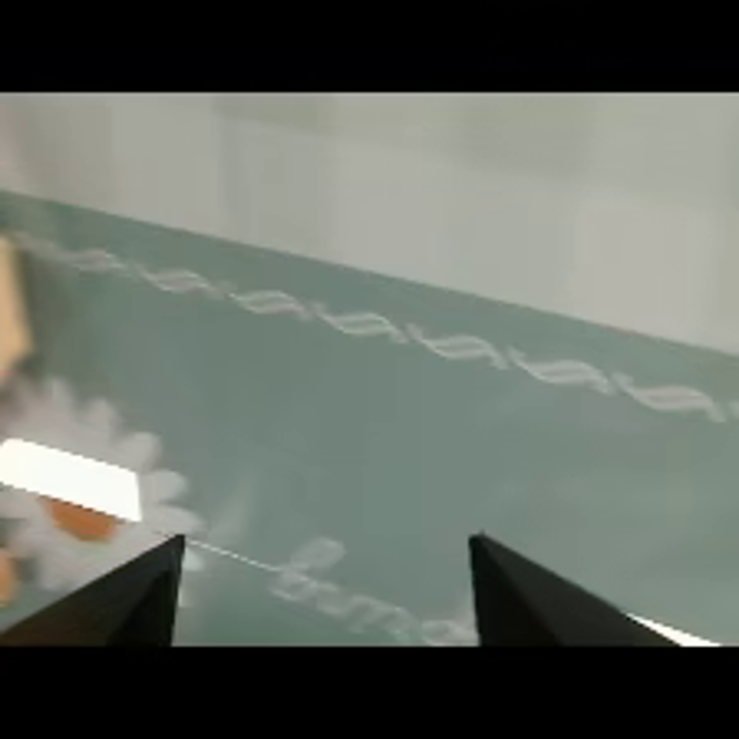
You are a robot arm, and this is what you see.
- depth at pixel column 631, row 384 (cm): 25.0
- estimated 3D distance, pixel column 54, row 486 to pixel column 150, row 308 (cm): 10.2
- camera-to-pixel column 374, row 249 distance (cm): 25.7
- distance from camera to pixel column 87, row 456 (cm): 32.4
- pixel column 311, row 255 depth estimate (cm): 26.4
- far object pixel column 54, row 486 vs pixel column 150, row 308: pixel column 54, row 486
- pixel column 417, row 549 depth estimate (cm): 29.5
